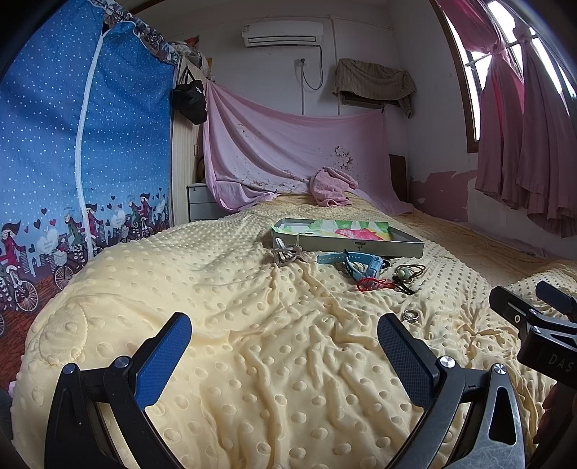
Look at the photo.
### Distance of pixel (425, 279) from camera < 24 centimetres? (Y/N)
N

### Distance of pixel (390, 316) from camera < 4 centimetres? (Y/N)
N

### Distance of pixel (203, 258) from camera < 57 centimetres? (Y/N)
Y

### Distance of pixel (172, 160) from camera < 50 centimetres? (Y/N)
N

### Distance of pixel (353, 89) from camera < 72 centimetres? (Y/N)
N

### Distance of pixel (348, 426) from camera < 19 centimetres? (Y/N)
Y

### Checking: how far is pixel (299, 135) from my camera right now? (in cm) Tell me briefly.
Somewhere near 175.7 centimetres.

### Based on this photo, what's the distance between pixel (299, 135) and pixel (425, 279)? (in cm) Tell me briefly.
roughly 178.9 centimetres

